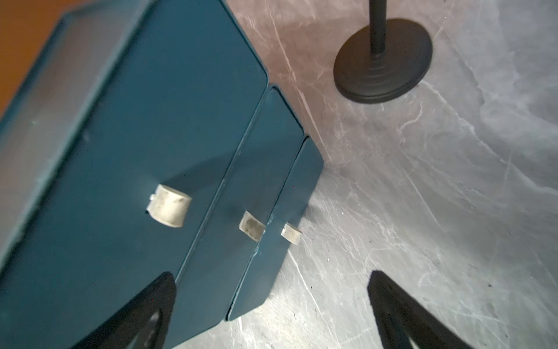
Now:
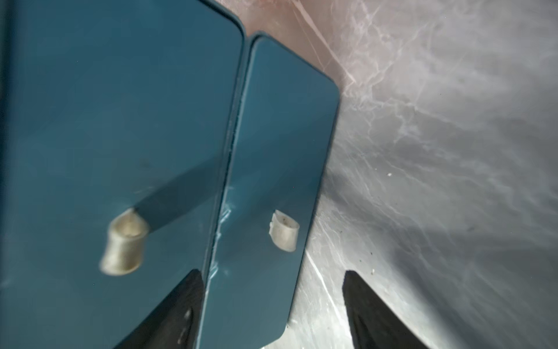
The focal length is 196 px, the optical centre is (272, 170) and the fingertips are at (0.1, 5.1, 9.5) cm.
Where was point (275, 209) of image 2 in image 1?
[285, 221]
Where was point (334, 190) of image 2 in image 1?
[311, 215]
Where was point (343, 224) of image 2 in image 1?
[315, 234]
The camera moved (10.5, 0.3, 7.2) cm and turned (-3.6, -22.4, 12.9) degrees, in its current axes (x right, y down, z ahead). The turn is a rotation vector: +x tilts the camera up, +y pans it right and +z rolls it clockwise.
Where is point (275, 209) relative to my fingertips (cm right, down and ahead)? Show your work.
Same point in image 1: (285, 221)
Lens distortion: small
With the camera's turn undone = (285, 221) rotated by (3.6, 22.4, -12.9) degrees = (378, 199)
Parallax in x = 378 - 275 = 103 px
Pixels from centre = 378 - 272 = 106 px
Depth = (focal length * move right - pixels from centre * move ahead) / parallax = (196 * 10.5 - 106 * 7.2) / 103 = (2058 - 763.2) / 103 = 1294.8 / 103 = 12.6 cm
Right of the camera: about 0.2 cm
Down from the camera: about 2.3 cm
Offset = (right, down, depth) - fingertips = (0.2, 2.3, 12.6) - (0.1, 5.1, 9.5) = (0.1, -2.8, 3.1) cm
Between the fingers? no
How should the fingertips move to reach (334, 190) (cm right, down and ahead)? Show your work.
Same point in image 1: (311, 215)
Lens distortion: small
With the camera's turn undone = (311, 215) rotated by (3.6, 22.4, -12.9) degrees = (411, 188)
Parallax in x = 411 - 334 = 77 px
Pixels from centre = 411 - 272 = 139 px
Depth = (focal length * move right - pixels from centre * move ahead) / parallax = (196 * 10.5 - 139 * 7.2) / 77 = (2058 - 1000.8) / 77 = 1057.2 / 77 = 13.7 cm
Right of the camera = (x - centre x) * depth / focal length = (334 - 272) * 13.7 / 196 = 4.3 cm
Down from the camera = (y - centre y) * depth / focal length = (190 - 170) * 13.7 / 196 = 1.4 cm
Offset = (right, down, depth) - fingertips = (4.3, 1.4, 13.7) - (0.1, 5.1, 9.5) = (4.2, -3.7, 4.2) cm
Between the fingers? no
